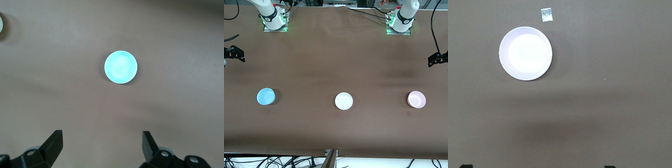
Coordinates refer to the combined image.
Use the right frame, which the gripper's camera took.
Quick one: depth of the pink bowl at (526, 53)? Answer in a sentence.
The pink bowl at (526, 53) sits 21 inches from the camera.

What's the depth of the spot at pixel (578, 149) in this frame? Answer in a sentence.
The z-distance from the camera to the spot at pixel (578, 149) is 23 inches.

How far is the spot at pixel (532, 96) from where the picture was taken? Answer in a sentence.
Seen from the camera, the spot at pixel (532, 96) lies at a depth of 22 inches.

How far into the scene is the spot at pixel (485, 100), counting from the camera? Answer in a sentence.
The depth of the spot at pixel (485, 100) is 22 inches.

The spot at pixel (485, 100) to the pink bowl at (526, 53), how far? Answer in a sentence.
distance from the spot at pixel (485, 100) to the pink bowl at (526, 53) is roughly 6 inches

